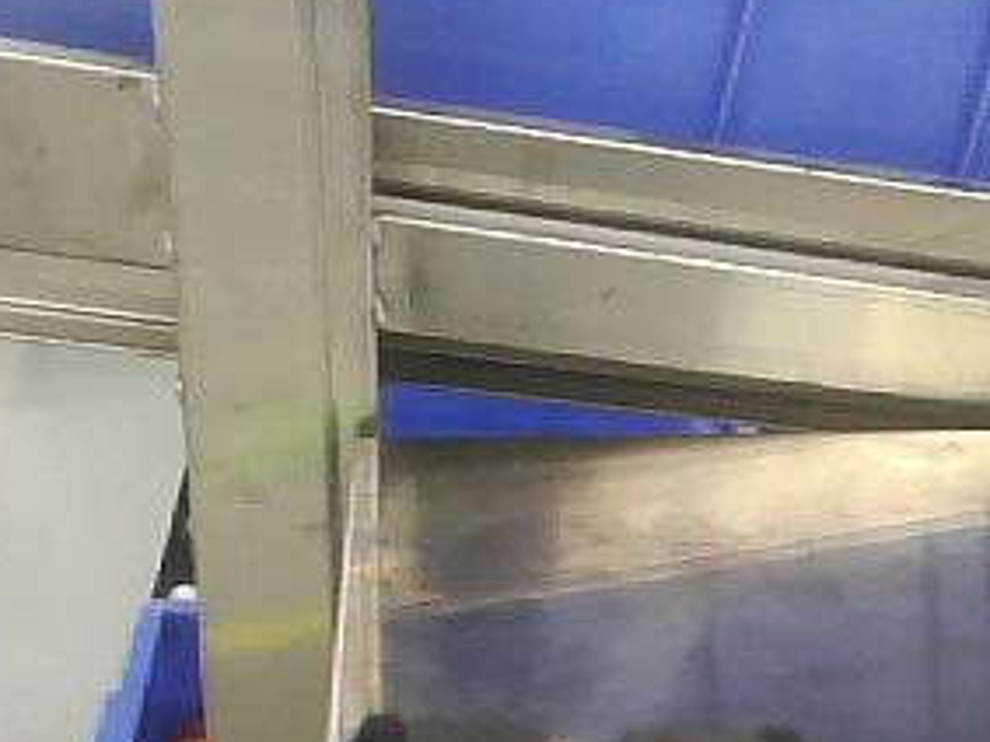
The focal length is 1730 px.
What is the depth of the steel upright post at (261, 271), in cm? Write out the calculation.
True size ≈ 6.4 cm
Opposite edges: (178, 274), (373, 268)
Apparent size = √((373 - 178)² + (274 - 268)²) = 195 px
Distance from the camera = focal length · true size / apparent size = 1730 · 6.4 / 195 = 56.8 cm
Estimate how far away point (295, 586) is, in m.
0.609
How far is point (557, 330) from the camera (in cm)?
58.9
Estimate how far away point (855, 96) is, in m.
0.674
